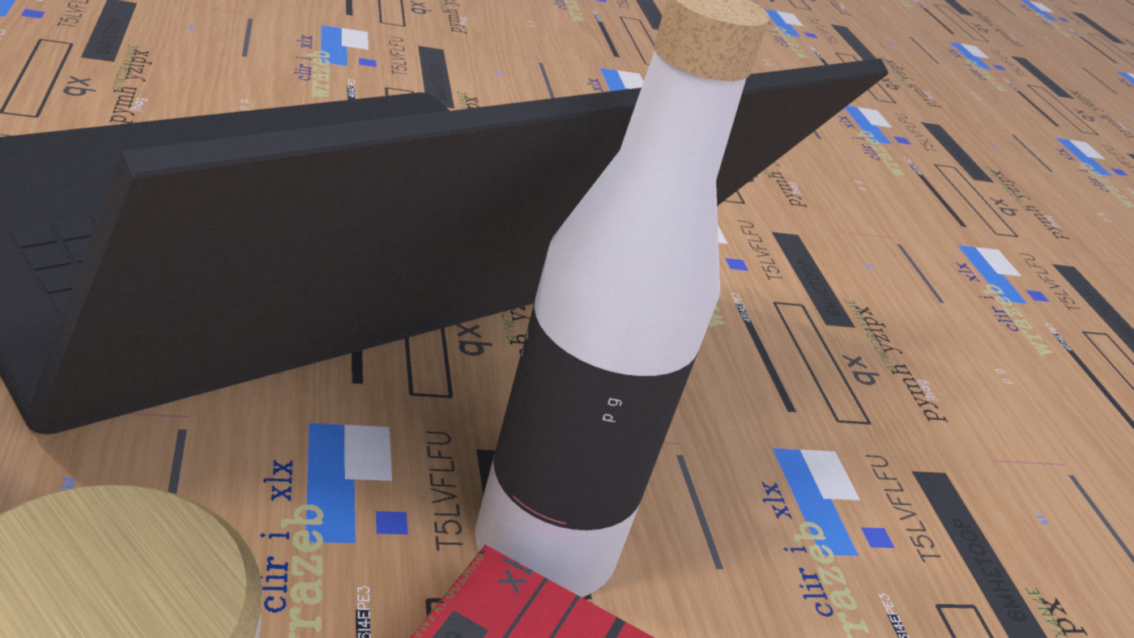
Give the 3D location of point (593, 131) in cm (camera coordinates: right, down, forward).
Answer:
(0.9, -6.5, 37.1)

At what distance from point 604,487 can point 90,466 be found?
0.664 feet

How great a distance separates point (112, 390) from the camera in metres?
0.410

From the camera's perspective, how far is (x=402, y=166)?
328 mm

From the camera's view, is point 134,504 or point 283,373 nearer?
point 134,504

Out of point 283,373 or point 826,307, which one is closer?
point 283,373

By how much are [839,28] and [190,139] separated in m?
0.732

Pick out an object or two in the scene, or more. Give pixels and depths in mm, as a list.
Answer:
- bottle (621, 311): 337 mm

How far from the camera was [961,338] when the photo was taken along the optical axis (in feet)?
2.141

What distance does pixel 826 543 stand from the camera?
47.8 cm

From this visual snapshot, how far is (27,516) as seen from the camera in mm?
258

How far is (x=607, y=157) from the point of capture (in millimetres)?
404

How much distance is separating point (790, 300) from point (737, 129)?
219 mm

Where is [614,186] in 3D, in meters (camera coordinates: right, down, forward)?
(0.015, -0.042, 0.335)

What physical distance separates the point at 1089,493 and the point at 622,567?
0.899 ft

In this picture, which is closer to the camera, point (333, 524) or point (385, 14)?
point (333, 524)

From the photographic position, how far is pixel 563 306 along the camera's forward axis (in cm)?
34.8

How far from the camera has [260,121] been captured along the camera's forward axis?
644 millimetres
